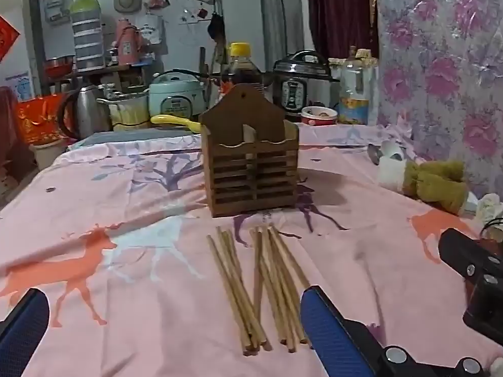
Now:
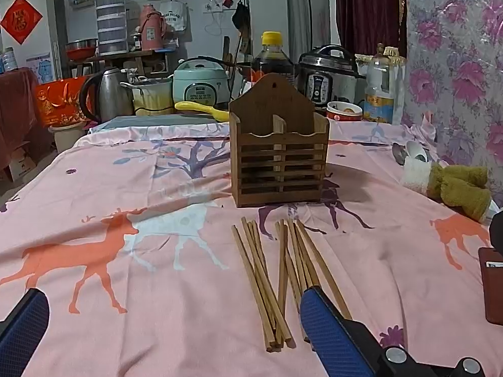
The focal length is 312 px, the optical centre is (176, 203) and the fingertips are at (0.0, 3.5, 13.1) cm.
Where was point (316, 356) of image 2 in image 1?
[309, 357]
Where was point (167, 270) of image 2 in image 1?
[144, 281]
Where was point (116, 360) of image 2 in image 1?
[98, 370]
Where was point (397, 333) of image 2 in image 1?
[374, 330]
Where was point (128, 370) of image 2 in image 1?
out of view
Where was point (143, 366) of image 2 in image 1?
[124, 374]
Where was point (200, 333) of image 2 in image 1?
[178, 341]
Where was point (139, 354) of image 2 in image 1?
[120, 363]
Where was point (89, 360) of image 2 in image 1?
[72, 371]
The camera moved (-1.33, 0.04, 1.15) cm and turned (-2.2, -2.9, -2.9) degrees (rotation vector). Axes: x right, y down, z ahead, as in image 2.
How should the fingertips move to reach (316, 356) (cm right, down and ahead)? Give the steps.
Match in image 1: (309, 357)
Lens distortion: too large to triangulate
Depth ≈ 23.4 cm
Right of the camera ≈ 12.5 cm
Down from the camera ≈ 13.7 cm
From the fingertips = (right, down, depth) - fingertips = (12.5, 13.7, 23.4) - (0.0, 3.5, 13.1) = (12.5, 10.2, 10.3) cm
Between the fingers? no
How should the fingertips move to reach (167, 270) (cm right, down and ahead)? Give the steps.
Match in image 1: (144, 281)
Lens distortion: too large to triangulate
Depth ≈ 36.0 cm
Right of the camera = (x - centre x) × depth / focal length = (167 - 176) × 36.0 / 312 = -1.0 cm
Down from the camera = (y - centre y) × depth / focal length = (270 - 203) × 36.0 / 312 = 7.7 cm
From the fingertips = (right, down, depth) - fingertips = (-1.0, 7.7, 36.0) - (0.0, 3.5, 13.1) = (-1.0, 4.2, 22.9) cm
Between the fingers? no
